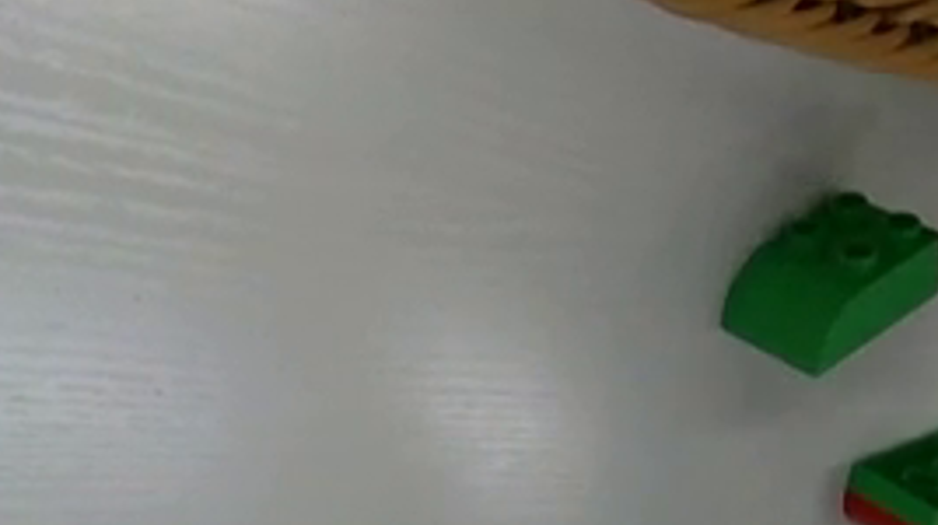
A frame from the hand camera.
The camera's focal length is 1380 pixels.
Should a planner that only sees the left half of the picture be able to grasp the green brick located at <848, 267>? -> No.
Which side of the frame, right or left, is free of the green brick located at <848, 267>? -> Left.
